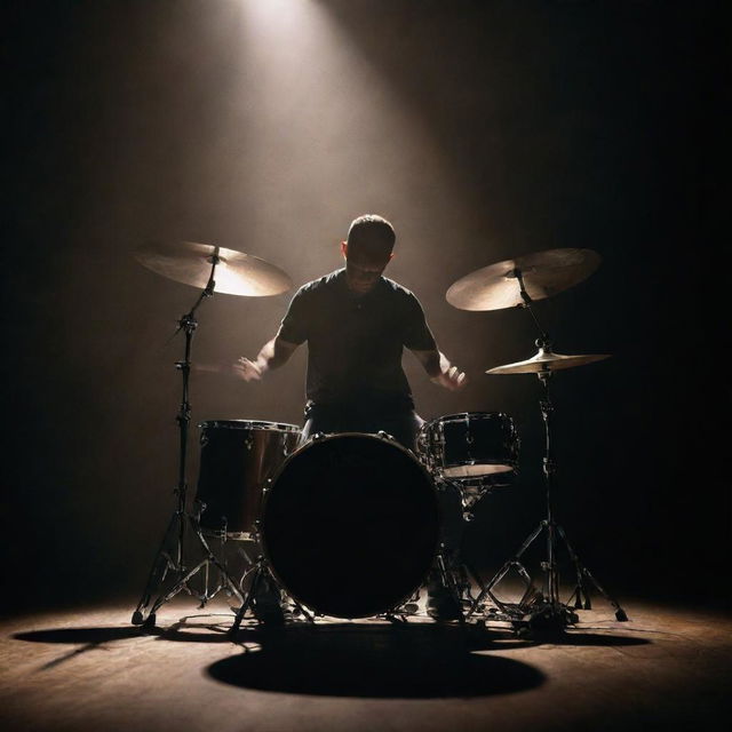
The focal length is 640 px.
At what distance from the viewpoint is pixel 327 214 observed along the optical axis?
193 inches

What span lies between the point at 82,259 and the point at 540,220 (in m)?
3.40

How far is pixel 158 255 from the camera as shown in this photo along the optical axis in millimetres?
3150

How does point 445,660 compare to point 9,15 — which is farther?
point 9,15

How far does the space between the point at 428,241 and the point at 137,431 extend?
258 cm

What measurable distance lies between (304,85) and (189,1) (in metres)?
1.10

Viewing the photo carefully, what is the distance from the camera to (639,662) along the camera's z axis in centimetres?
218

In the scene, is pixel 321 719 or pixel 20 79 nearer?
pixel 321 719

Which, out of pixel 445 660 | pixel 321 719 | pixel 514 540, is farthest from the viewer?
pixel 514 540

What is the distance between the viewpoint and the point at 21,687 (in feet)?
6.23

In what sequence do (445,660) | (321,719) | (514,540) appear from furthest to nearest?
(514,540), (445,660), (321,719)

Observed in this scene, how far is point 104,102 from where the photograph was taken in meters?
4.82

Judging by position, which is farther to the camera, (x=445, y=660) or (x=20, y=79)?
(x=20, y=79)

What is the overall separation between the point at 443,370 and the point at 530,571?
173 cm

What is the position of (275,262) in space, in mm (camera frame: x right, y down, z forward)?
(-687, -782, 4820)

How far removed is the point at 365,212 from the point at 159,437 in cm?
230

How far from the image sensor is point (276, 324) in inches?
189

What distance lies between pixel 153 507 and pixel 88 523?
1.49 ft

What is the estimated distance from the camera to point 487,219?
484cm

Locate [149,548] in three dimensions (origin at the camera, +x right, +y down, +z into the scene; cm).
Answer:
(-154, 129, 453)

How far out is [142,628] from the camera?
9.64 ft

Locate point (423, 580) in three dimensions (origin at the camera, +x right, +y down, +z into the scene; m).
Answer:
(0.22, 0.82, 2.45)

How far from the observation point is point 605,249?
15.4ft
